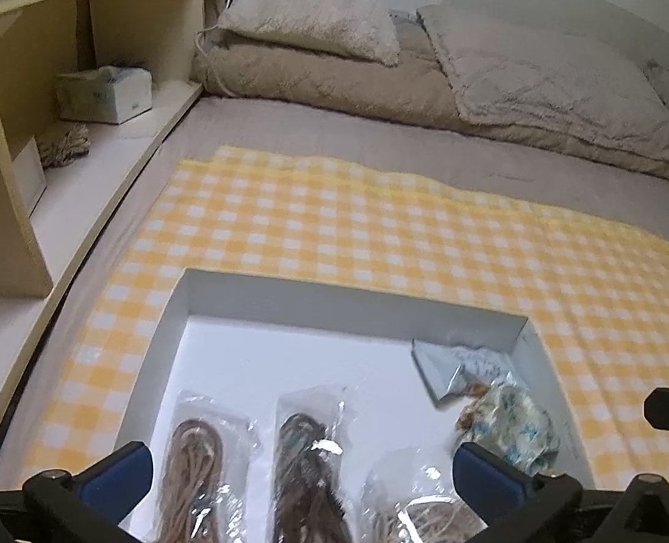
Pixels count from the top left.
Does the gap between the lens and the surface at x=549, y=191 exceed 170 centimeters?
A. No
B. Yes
A
